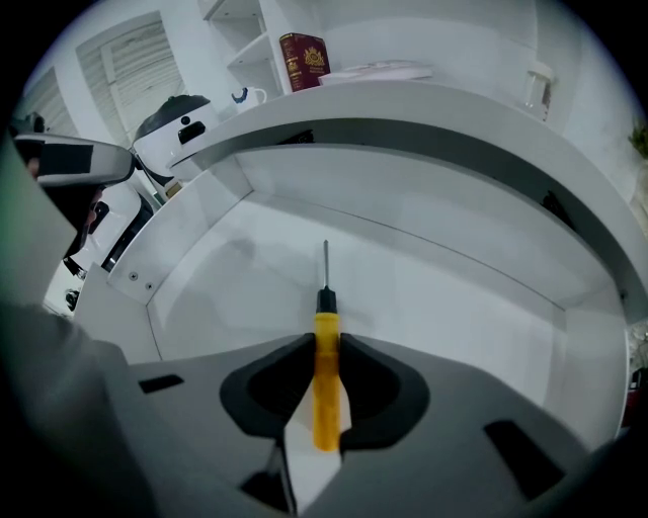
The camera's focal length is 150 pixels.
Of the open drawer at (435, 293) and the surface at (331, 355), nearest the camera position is the surface at (331, 355).
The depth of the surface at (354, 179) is 5.8 inches.
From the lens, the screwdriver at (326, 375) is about 3.7 inches away.
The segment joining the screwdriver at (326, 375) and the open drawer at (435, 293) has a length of 4.6 inches.
